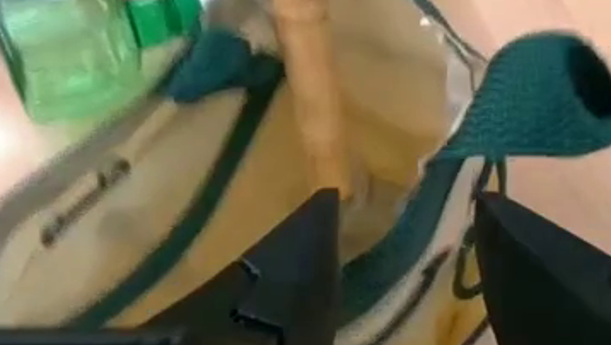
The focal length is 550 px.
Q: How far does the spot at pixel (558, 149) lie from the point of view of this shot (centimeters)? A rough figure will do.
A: 10 centimeters
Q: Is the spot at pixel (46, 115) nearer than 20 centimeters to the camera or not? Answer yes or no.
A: No
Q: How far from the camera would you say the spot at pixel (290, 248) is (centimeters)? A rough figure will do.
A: 8 centimeters
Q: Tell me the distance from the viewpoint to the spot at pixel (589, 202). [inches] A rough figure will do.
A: 10 inches
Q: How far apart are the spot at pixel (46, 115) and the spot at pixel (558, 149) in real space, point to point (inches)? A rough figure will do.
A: 13 inches
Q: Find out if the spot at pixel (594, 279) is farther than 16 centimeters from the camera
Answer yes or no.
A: No
